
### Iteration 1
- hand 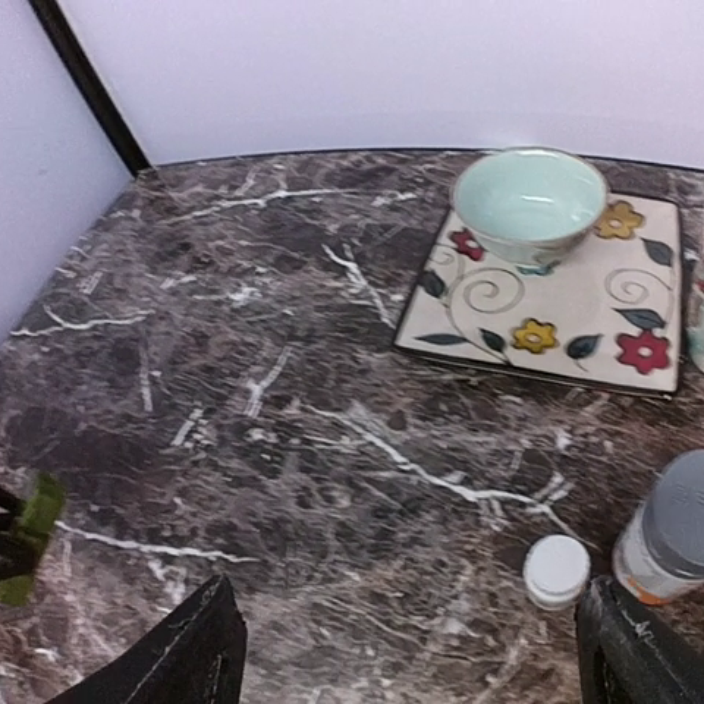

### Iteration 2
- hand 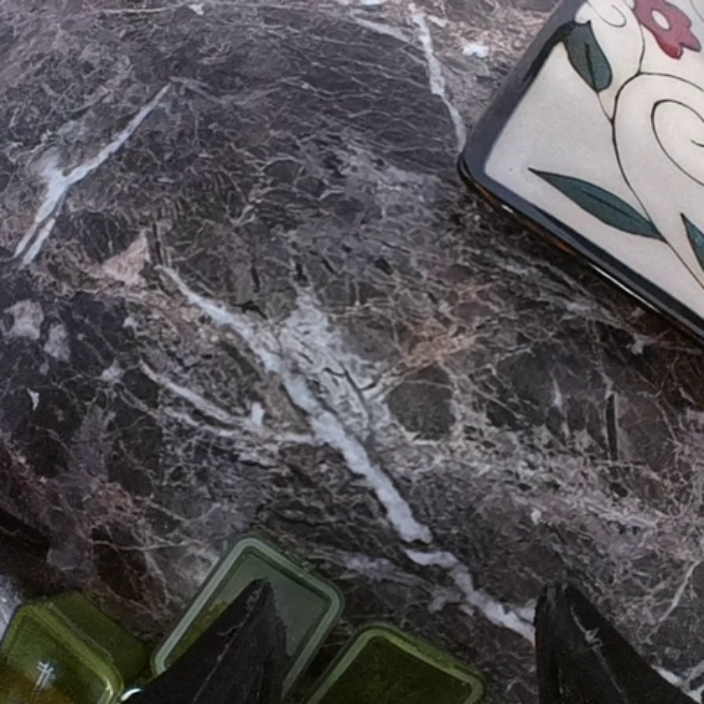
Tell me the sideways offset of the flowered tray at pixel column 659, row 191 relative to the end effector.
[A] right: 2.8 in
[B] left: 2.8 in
[A]
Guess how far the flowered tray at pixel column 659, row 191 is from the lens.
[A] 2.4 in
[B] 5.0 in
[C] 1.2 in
[B]
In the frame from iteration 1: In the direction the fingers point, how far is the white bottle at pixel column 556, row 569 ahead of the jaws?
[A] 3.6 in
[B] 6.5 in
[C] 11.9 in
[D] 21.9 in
[A]
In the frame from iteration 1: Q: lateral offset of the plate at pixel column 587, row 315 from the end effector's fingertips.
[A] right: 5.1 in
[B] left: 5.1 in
[A]
